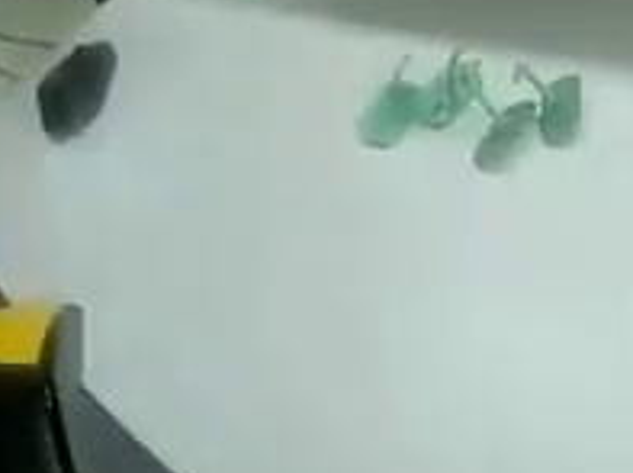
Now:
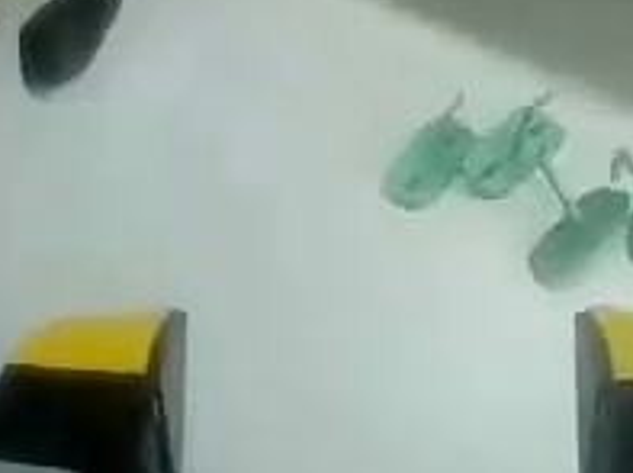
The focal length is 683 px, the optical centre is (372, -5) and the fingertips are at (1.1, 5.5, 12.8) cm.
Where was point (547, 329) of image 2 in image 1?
[496, 205]
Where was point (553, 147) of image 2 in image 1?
[478, 83]
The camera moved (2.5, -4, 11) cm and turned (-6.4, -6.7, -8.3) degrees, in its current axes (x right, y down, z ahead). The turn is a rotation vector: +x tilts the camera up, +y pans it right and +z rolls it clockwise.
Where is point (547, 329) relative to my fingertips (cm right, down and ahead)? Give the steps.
Match in image 1: (496, 205)
Lens distortion: too large to triangulate
Estimated depth: about 20.9 cm
Right of the camera: about 6.0 cm
Down from the camera: about 11.5 cm
Offset = (right, down, depth) - fingertips = (6.0, 11.5, 20.9) - (1.1, 5.5, 12.8) = (4.9, 6.0, 8.1) cm
Is that point where the fingertips would close? no
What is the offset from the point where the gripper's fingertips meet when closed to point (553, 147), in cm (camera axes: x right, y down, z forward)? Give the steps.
Match in image 1: (478, 83)
Lens distortion: small
Without the rotation = (478, 83) rotated by (6.4, 6.7, 8.3) degrees = (551, 28)
Disparity in y = 28 - 147 = -119 px
Pixels from centre = 28 - (-5) = 33 px
Depth = (focal length * move down - pixels from centre * move ahead) / disparity = (683 * (-4) - 33 * 11) / (-119) = (-2732 - 363) / (-119) = -3095 / (-119) = 26.0 cm
Right of the camera: about 7.2 cm
Down from the camera: about 6.0 cm
Offset = (right, down, depth) - fingertips = (7.2, 6.0, 26.0) - (1.1, 5.5, 12.8) = (6.1, 0.5, 13.2) cm
Is that point where the fingertips would close? no
